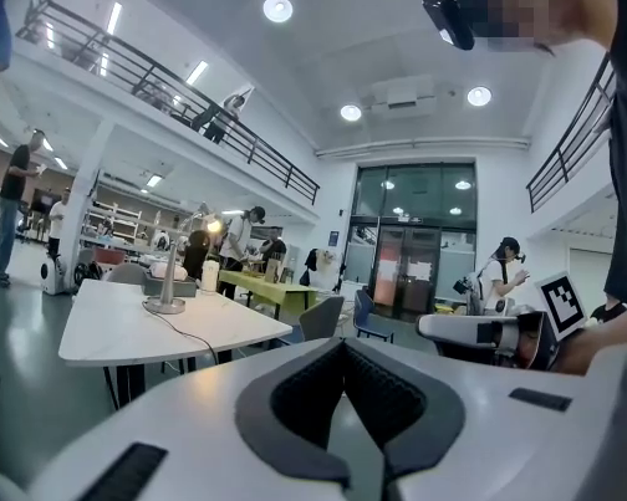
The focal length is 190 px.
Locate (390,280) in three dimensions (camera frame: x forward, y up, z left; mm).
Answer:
(4639, -796, -1990)

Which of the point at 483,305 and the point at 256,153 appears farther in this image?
the point at 256,153

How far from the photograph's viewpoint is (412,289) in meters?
4.29

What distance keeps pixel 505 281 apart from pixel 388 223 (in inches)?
156.66

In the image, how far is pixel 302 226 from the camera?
20.183 feet

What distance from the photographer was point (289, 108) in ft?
14.64

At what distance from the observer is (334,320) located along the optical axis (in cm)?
144.9

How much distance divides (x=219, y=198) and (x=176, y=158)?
6.785 ft

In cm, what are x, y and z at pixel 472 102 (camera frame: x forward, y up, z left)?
(251.4, 320.9, -325.0)

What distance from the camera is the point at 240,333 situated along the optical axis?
579 millimetres

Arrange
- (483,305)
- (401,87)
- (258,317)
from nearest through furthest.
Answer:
(258,317) < (483,305) < (401,87)

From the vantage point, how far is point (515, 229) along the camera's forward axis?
286.5 cm

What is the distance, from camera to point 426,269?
13.653 feet

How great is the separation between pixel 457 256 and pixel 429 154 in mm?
2835

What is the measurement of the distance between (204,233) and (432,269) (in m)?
4.65

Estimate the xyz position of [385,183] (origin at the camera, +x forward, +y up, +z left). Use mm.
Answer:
(5161, 2023, -2097)

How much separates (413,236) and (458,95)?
149.85 inches

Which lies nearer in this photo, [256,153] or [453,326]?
[453,326]

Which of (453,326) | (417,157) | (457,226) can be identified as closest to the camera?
(453,326)

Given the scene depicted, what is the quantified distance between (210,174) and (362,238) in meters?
4.04

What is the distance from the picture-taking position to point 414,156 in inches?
172.32

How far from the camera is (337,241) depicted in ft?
17.64

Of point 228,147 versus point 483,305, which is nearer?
point 483,305
